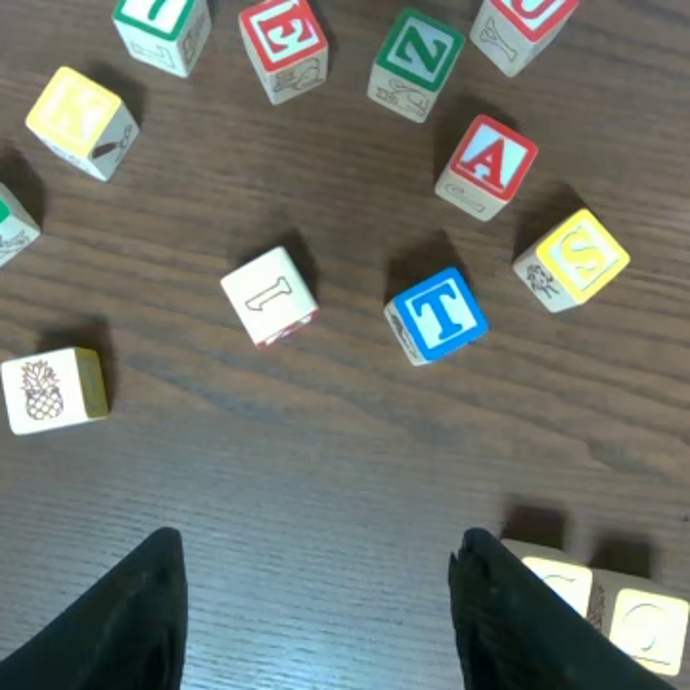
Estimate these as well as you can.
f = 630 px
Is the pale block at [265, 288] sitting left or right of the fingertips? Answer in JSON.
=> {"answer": "left"}
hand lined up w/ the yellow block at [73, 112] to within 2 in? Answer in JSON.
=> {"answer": false}
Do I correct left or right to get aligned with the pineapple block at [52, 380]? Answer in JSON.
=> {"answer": "left"}
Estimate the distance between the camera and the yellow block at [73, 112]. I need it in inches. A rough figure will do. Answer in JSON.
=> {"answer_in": 10}
